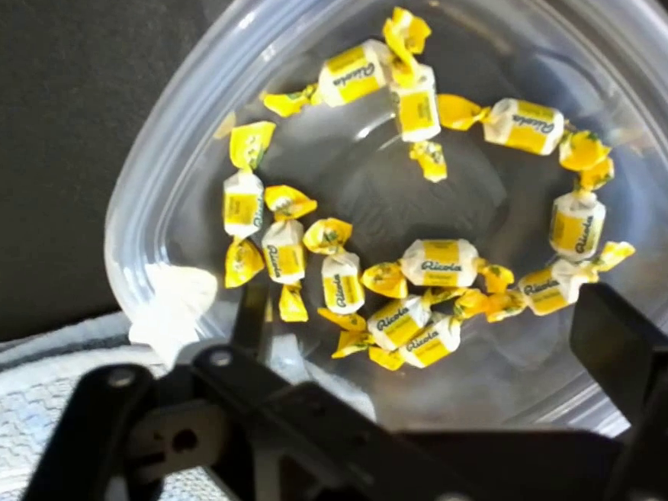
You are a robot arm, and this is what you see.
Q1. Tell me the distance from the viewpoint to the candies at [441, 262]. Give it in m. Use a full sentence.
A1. From the lens, the candies at [441, 262] is about 0.206 meters away.

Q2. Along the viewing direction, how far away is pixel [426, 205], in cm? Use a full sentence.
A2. In camera coordinates, pixel [426, 205] has a depth of 21.4 centimeters.

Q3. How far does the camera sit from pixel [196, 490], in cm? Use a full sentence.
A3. The depth of pixel [196, 490] is 26.5 centimeters.

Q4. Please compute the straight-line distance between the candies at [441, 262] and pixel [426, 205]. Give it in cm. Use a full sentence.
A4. The straight-line distance between the candies at [441, 262] and pixel [426, 205] is 2.3 centimeters.

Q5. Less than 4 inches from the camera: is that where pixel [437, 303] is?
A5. No.

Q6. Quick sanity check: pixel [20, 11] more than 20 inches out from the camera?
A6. No.

